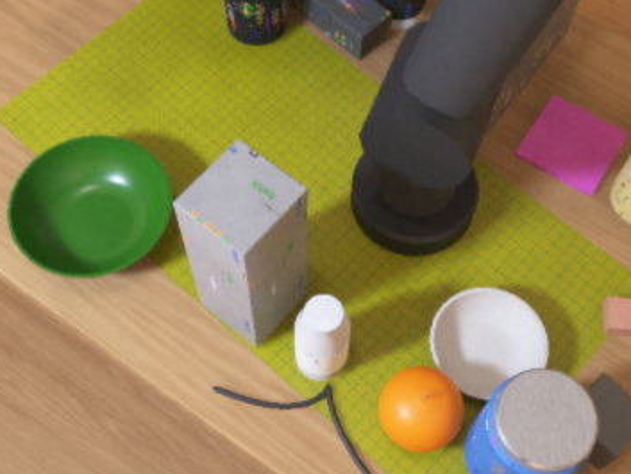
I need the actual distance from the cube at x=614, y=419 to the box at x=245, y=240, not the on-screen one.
13.0 in
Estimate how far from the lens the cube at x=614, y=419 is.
27.6 in
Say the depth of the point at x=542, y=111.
34.8 in
